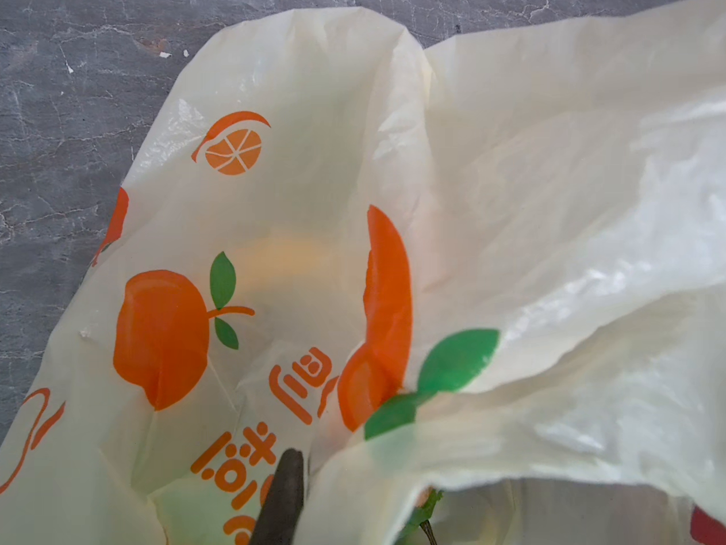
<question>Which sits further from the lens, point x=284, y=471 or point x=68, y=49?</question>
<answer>point x=68, y=49</answer>
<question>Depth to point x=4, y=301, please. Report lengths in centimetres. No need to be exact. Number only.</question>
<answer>18</answer>
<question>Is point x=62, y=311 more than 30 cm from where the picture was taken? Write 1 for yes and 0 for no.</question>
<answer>0</answer>
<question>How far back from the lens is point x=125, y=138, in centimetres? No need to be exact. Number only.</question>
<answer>22</answer>
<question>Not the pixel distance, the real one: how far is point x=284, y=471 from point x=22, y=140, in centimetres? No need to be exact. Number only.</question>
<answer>24</answer>
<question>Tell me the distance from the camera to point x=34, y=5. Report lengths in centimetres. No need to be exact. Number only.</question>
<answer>21</answer>
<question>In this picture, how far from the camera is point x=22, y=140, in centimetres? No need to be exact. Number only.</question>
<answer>19</answer>
